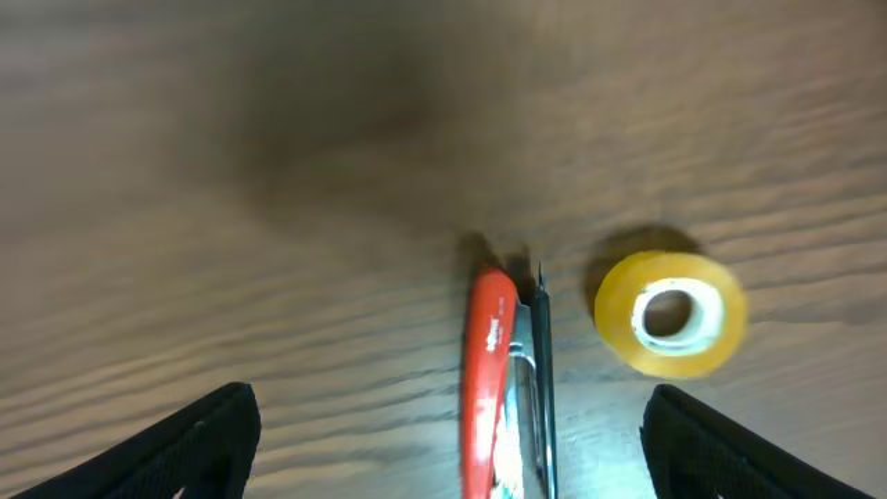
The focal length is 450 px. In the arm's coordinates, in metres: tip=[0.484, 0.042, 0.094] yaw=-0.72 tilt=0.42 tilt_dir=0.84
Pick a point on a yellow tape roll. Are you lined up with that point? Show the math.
Yellow tape roll: at (685, 354)
Spot straight below the gripper: (443, 318)
Offset right in the picture: about 0.099 m
Offset up in the picture: about -0.011 m
Picture right, in the arm's axes = (cos(yaw), sin(yaw)) = (cos(-0.72), sin(-0.72)) = (0.752, -0.659)
Picture up, in the arm's axes = (-sin(yaw), cos(yaw)) = (0.659, 0.752)
Move = offset right * picture right + offset up * picture up = 0.099 * (0.752, -0.659) + (-0.011) * (0.659, 0.752) = (0.067, -0.074) m
Goal = tip + move = (0.484, 0.042) + (0.067, -0.074) = (0.551, -0.032) m
Length of the move = sqrt(0.067^2 + (-0.074)^2) = 0.100 m
Lined up (within 0.02 m)? 0.100 >= 0.02, so no
